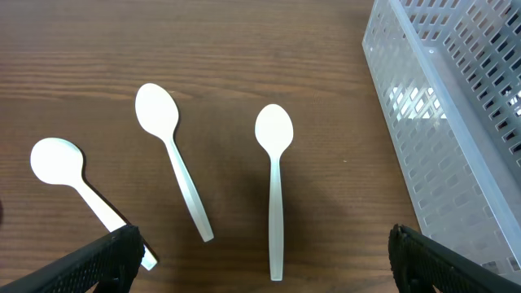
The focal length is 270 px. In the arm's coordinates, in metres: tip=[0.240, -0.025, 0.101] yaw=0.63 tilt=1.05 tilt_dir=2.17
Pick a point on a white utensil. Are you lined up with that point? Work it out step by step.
White utensil: pixel (156, 109)
Going straight down, the gripper lands at: (252, 282)
Gap right in the picture ≈ -0.100 m
Gap up in the picture ≈ 0.152 m
Picture right, in the arm's axes = (cos(yaw), sin(yaw)) = (cos(0.63), sin(0.63)) = (0.808, 0.589)
Picture up, in the arm's axes = (-sin(yaw), cos(yaw)) = (-0.589, 0.808)
Move = gap right × picture right + gap up × picture up = -0.100 × (0.808, 0.589) + 0.152 × (-0.589, 0.808) = (-0.170, 0.064) m
Goal = tip + move = (0.240, -0.025) + (-0.170, 0.064) = (0.070, 0.039) m
Length of the move = √((-0.170)² + 0.064²) = 0.182 m
Lined up (within 0.02 m)? 0.182 ≥ 0.02, so no
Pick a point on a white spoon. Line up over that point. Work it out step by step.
White spoon: pixel (57, 157)
Going straight down, the gripper lands at: (252, 282)
Gap right in the picture ≈ -0.178 m
Gap up in the picture ≈ 0.097 m
Picture right, in the arm's axes = (cos(yaw), sin(yaw)) = (cos(0.63), sin(0.63)) = (0.808, 0.589)
Picture up, in the arm's axes = (-sin(yaw), cos(yaw)) = (-0.589, 0.808)
Move = gap right × picture right + gap up × picture up = -0.178 × (0.808, 0.589) + 0.097 × (-0.589, 0.808) = (-0.201, -0.026) m
Goal = tip + move = (0.240, -0.025) + (-0.201, -0.026) = (0.039, -0.051) m
Length of the move = √((-0.201)² + (-0.026)²) = 0.203 m
Lined up to begin with (within 0.02 m)? 0.203 ≥ 0.02, so no
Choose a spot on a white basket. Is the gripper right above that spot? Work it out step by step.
White basket: pixel (442, 44)
Going straight down, the gripper lands at: (252, 282)
Gap right in the picture ≈ 0.236 m
Gap up in the picture ≈ 0.275 m
Picture right, in the arm's axes = (cos(yaw), sin(yaw)) = (cos(0.63), sin(0.63)) = (0.808, 0.589)
Picture up, in the arm's axes = (-sin(yaw), cos(yaw)) = (-0.589, 0.808)
Move = gap right × picture right + gap up × picture up = 0.236 × (0.808, 0.589) + 0.275 × (-0.589, 0.808) = (0.029, 0.361) m
Goal = tip + move = (0.240, -0.025) + (0.029, 0.361) = (0.269, 0.336) m
Length of the move = √(0.029² + 0.361²) = 0.362 m
Lined up (within 0.02 m)? 0.362 ≥ 0.02, so no
